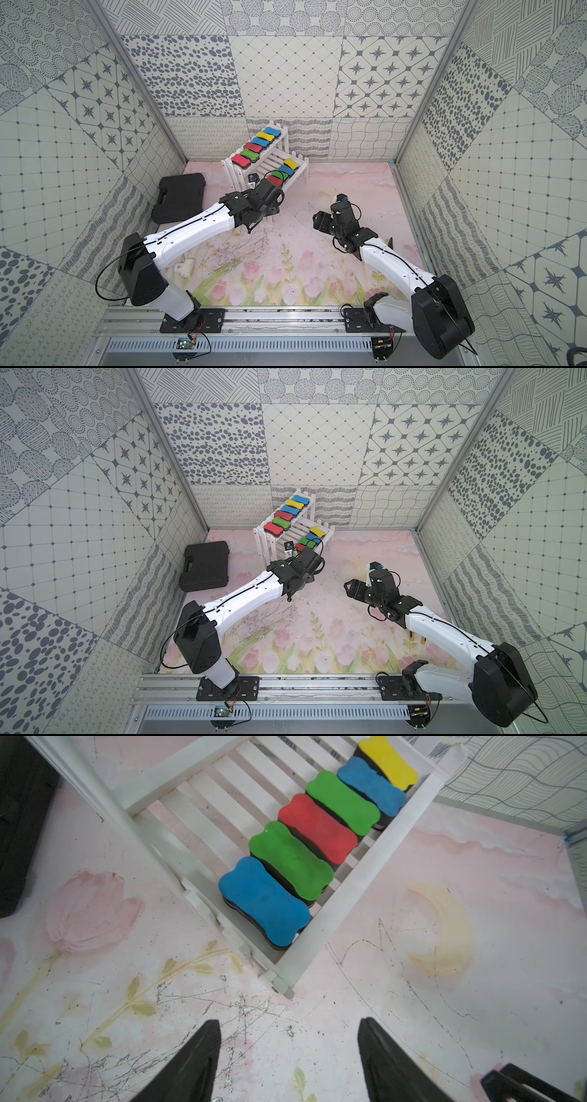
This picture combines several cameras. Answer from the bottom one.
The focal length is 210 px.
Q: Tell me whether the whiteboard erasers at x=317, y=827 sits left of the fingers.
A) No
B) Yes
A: A
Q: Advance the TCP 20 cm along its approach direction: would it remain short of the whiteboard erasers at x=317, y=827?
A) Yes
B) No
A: B
